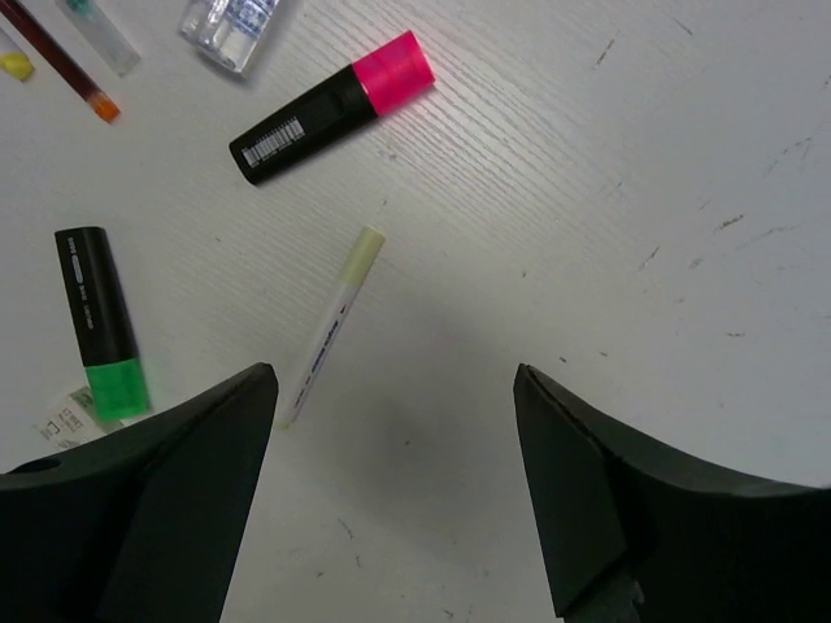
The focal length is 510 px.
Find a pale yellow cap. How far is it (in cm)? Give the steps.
Location: (368, 245)
Opposite edges: (348, 283), (376, 229)
Size in the image = sqrt((376 - 348)**2 + (283 - 229)**2) = 61 px
True size ~ 3.2 cm
Depth = focal length * true size / size in the image = 510 * 3.2 / 61 = 26.8 cm
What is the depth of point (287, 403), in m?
0.29
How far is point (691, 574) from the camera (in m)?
0.06
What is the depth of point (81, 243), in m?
0.26
